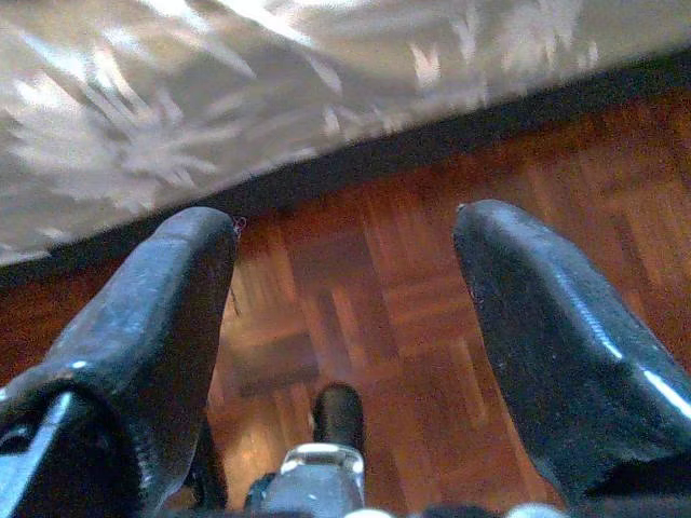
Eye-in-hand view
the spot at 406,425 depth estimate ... 26.8 in
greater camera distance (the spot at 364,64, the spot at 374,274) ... The spot at 374,274
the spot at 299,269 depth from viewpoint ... 27.9 in
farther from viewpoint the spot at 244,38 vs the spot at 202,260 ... The spot at 244,38
